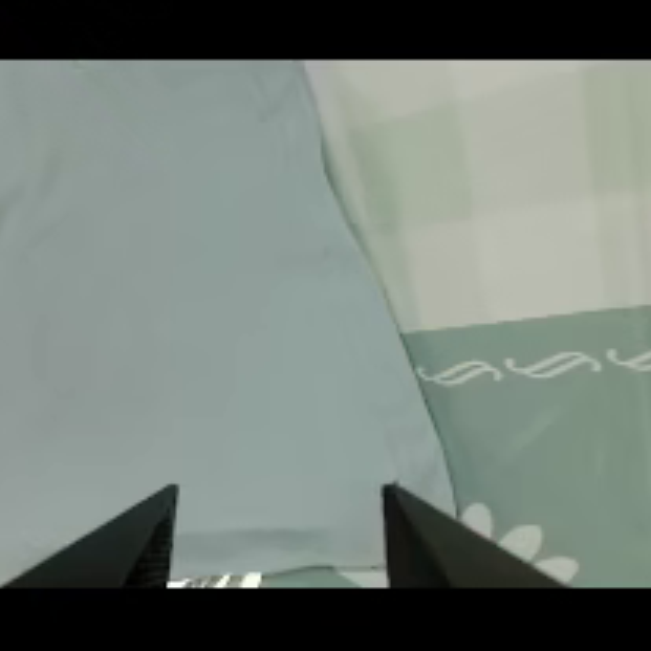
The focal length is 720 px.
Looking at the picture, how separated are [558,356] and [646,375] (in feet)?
0.101

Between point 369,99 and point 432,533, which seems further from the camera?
point 369,99

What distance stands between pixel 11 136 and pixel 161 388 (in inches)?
5.39

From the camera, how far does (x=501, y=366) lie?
29.0cm

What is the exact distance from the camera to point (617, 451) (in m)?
0.286

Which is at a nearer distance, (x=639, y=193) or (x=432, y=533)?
(x=432, y=533)

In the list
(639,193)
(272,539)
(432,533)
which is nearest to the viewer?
(432,533)

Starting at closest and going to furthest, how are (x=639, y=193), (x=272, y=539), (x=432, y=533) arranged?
(x=432, y=533), (x=639, y=193), (x=272, y=539)

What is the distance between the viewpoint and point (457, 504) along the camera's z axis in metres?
0.316

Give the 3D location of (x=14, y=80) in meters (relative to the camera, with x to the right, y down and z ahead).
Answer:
(-0.139, -0.110, 0.321)

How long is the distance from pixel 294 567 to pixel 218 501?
51mm

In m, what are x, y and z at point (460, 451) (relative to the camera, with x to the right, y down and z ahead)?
(0.057, 0.053, 0.307)

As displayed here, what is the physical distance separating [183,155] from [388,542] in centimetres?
18.8

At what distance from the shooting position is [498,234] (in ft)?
0.901

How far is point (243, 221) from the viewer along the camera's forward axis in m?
0.306

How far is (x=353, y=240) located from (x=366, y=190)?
0.068 ft

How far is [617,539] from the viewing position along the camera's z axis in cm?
29.7

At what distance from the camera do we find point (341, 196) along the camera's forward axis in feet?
0.946

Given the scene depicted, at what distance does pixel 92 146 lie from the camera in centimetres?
31.7

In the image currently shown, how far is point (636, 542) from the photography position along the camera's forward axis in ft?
0.967

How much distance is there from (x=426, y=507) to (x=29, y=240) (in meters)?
0.257

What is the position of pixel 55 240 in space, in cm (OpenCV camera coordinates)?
(-13.1, -4.1, 34.3)
